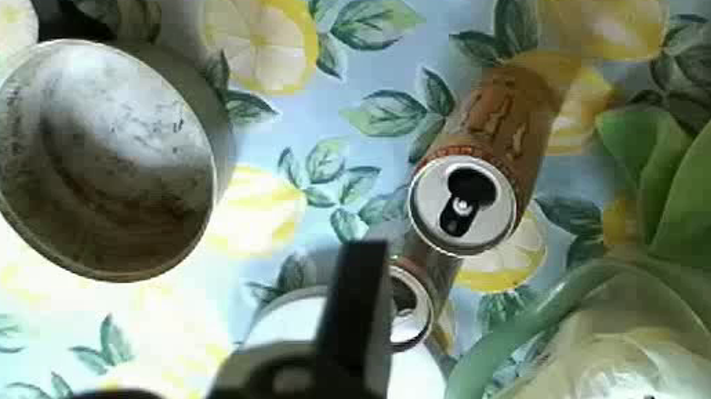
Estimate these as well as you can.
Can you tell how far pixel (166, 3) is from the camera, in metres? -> Approx. 0.661 m
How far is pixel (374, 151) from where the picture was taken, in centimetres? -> Approx. 65.8 cm
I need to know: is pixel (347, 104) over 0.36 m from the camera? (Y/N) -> Y
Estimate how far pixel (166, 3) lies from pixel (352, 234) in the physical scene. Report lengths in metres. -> Approx. 0.192 m
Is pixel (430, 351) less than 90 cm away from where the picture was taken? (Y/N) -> Y
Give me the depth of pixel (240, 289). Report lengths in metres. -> Approx. 0.734 m
